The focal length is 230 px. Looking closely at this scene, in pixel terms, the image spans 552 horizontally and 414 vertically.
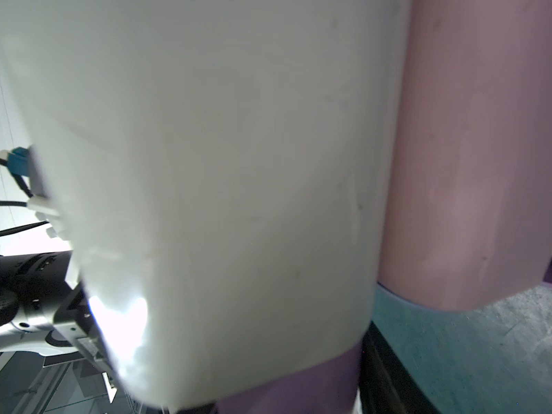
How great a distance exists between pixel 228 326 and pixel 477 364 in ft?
0.809

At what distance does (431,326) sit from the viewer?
0.753 feet

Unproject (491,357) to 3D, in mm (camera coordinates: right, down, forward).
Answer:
(176, 115, 174)

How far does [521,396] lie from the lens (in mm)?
155

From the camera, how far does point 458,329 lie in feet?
0.659

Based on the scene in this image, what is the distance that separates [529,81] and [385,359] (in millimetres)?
79

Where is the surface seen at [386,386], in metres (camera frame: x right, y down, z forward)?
(0.031, 0.047, 0.063)

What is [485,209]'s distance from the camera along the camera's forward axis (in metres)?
0.058

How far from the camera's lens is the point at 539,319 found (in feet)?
0.469

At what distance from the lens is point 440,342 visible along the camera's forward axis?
22.0 centimetres

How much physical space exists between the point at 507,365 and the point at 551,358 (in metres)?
0.033

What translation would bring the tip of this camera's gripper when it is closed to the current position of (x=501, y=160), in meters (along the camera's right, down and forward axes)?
(0.049, -0.061, -0.041)

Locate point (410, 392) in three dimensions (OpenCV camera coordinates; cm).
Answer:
(3.6, 4.6, 5.9)

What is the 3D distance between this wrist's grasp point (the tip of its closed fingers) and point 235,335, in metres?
0.047

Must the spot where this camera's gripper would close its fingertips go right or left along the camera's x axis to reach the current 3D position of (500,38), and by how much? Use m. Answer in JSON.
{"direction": "right", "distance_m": 0.040}

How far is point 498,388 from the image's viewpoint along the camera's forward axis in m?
0.170

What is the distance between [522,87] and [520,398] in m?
0.227

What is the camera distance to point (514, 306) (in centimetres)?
15.7

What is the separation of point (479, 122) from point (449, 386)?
0.270 m

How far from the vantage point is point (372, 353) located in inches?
2.97
